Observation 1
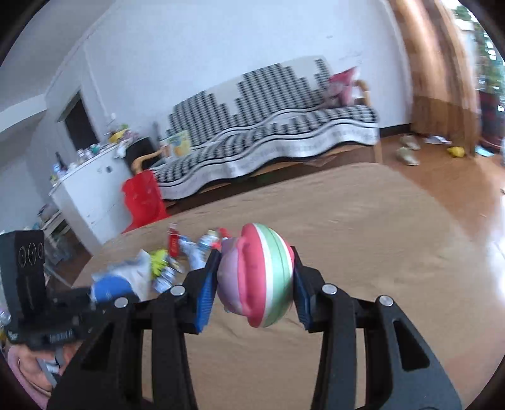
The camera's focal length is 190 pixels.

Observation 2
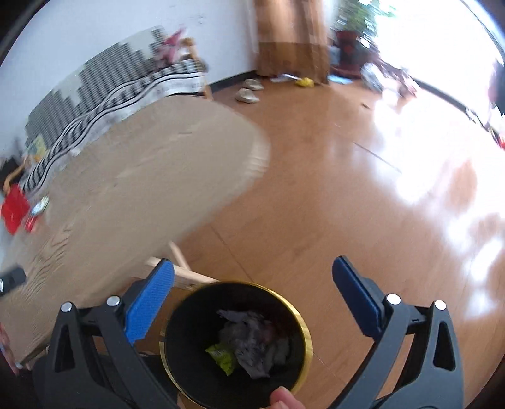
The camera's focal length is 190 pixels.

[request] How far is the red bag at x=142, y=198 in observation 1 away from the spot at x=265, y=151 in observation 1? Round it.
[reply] The straight-line distance between the red bag at x=142, y=198 in observation 1 and the spot at x=265, y=151 in observation 1 is 87 cm.
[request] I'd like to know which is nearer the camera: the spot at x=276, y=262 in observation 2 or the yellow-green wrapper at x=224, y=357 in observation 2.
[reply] In the comparison between the spot at x=276, y=262 in observation 2 and the yellow-green wrapper at x=224, y=357 in observation 2, the closer to the camera is the yellow-green wrapper at x=224, y=357 in observation 2.
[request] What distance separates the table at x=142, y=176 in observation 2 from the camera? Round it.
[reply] Along the camera's viewing axis, the table at x=142, y=176 in observation 2 is 23 cm out.
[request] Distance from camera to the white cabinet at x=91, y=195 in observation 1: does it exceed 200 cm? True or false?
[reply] false
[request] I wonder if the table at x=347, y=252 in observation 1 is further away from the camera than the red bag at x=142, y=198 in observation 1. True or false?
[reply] false
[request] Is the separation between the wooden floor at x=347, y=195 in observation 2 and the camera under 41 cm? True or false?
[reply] false
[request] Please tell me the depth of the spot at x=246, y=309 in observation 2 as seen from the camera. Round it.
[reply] The distance from the camera to the spot at x=246, y=309 in observation 2 is 41 cm.
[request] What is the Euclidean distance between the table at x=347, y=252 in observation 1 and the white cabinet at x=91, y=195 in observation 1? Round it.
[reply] The straight-line distance between the table at x=347, y=252 in observation 1 and the white cabinet at x=91, y=195 in observation 1 is 174 cm.
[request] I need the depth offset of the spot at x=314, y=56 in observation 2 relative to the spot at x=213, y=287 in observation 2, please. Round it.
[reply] The spot at x=314, y=56 in observation 2 sits deeper in the scene than the spot at x=213, y=287 in observation 2, by 94 cm.
